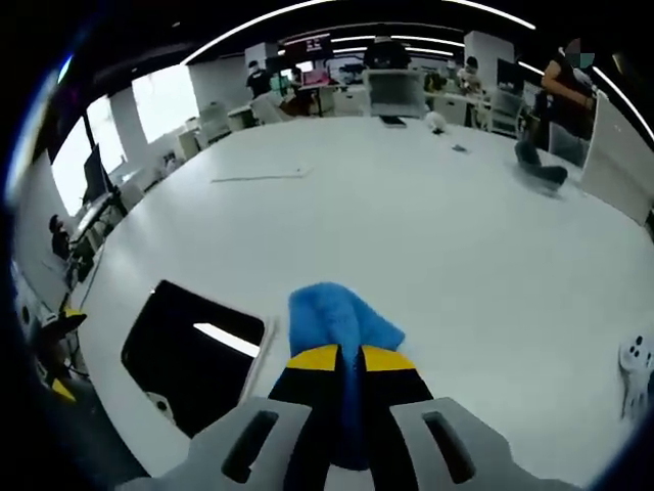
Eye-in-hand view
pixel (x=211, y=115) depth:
103.1 inches
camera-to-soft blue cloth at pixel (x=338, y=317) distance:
4.8 inches
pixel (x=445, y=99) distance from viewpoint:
72.2 inches
